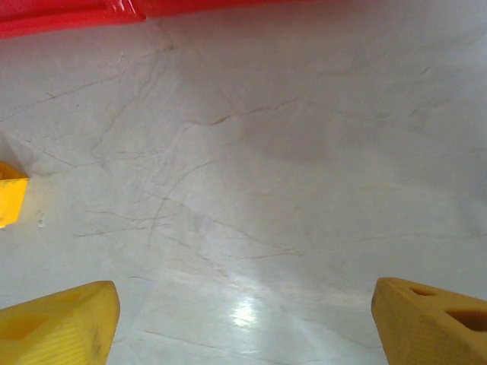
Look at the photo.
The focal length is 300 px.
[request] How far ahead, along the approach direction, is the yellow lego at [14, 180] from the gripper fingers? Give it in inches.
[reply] Roughly 4.8 inches.
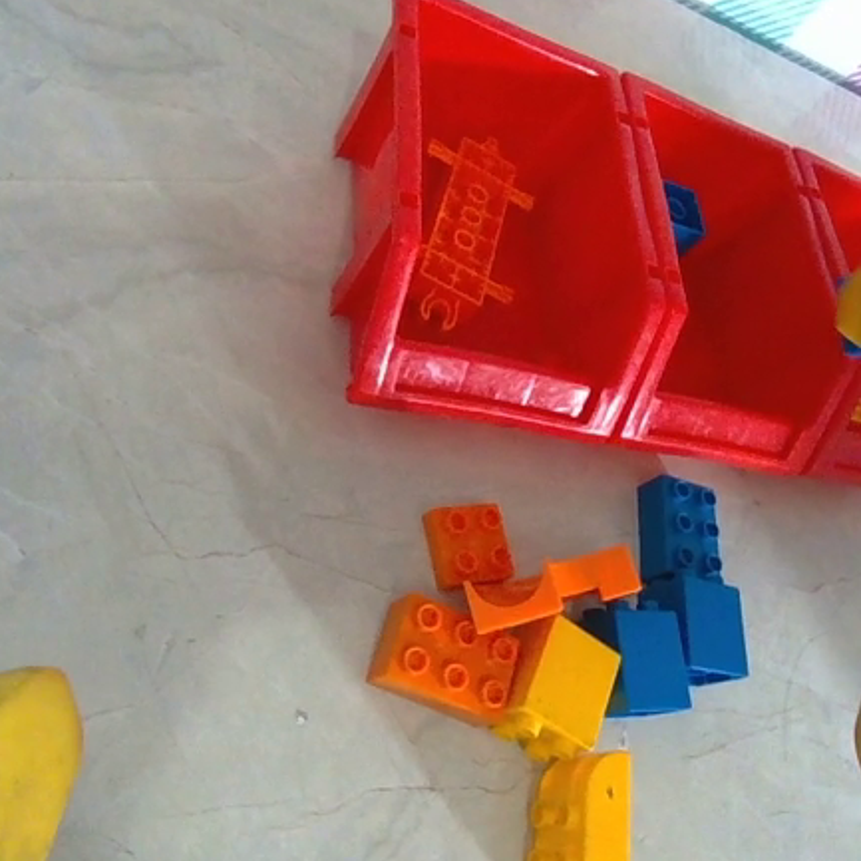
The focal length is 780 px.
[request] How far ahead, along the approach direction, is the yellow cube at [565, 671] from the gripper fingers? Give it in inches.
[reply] Roughly 5.8 inches.
